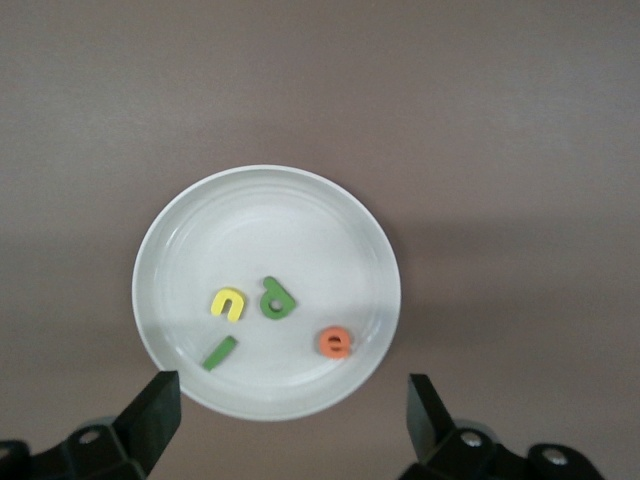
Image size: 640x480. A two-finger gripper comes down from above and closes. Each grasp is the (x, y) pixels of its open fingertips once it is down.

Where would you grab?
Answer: [[220, 322], [239, 276]]

